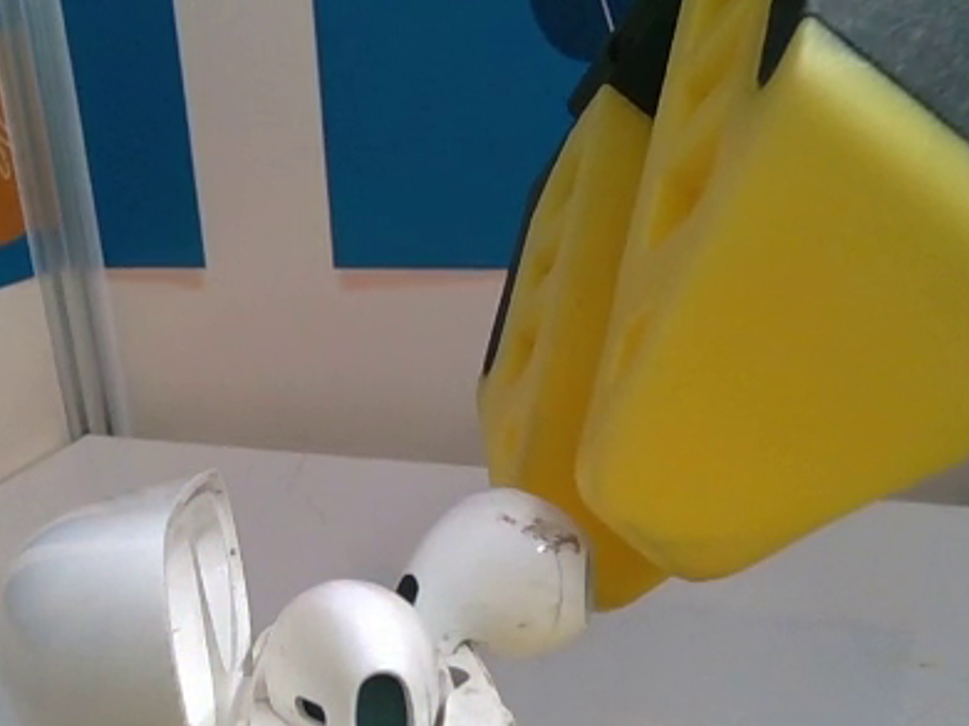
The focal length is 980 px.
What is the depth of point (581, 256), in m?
0.109
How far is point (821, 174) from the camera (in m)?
0.066
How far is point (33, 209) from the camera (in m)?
0.775
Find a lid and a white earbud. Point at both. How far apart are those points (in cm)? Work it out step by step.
Lid: at (120, 608), depth ≈ 6.2 cm
White earbud: at (501, 576), depth ≈ 8.5 cm
Difference in the image plane ≈ 2.7 cm
Depth difference = 8.5 - 6.2 = 2.3 cm
Distance = √(difference in the image plane² + depth difference²) = √(2.7² + 2.3²) = 3.5 cm
